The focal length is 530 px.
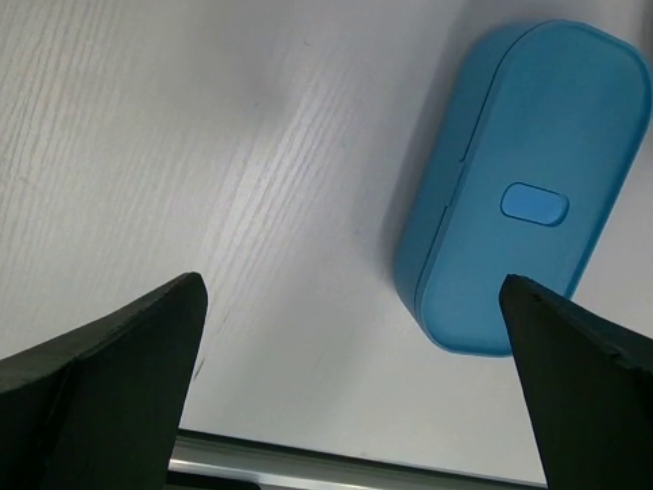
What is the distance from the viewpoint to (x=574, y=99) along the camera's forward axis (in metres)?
0.259

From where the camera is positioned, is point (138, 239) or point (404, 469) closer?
point (138, 239)

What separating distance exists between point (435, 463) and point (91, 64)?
0.355 m

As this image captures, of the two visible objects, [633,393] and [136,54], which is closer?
[633,393]

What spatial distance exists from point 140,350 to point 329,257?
0.685 ft

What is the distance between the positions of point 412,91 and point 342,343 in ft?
0.532

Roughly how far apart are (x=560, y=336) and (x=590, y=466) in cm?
2.5

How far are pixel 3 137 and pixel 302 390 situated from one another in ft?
0.720

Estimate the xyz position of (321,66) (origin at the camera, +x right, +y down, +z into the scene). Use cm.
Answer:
(-0.2, -9.2, 26.9)

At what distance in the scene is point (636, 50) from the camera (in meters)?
0.257

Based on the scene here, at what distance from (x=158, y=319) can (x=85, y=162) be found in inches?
6.78

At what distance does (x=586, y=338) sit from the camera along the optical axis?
0.311 ft

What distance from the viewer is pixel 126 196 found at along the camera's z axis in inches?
10.67

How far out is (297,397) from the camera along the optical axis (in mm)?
347

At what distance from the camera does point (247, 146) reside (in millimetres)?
276

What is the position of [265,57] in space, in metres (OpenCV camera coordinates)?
(-0.030, -0.094, 0.261)

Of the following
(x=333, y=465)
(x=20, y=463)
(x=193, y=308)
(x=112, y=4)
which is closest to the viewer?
(x=20, y=463)

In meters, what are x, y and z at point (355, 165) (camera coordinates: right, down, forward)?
(0.017, -0.045, 0.295)

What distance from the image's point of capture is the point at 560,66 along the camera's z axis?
9.84 inches

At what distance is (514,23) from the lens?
0.872 feet

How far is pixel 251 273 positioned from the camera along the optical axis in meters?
0.305

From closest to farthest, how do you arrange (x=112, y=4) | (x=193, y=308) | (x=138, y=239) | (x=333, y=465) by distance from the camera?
(x=193, y=308)
(x=112, y=4)
(x=138, y=239)
(x=333, y=465)

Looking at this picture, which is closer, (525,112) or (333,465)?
(525,112)
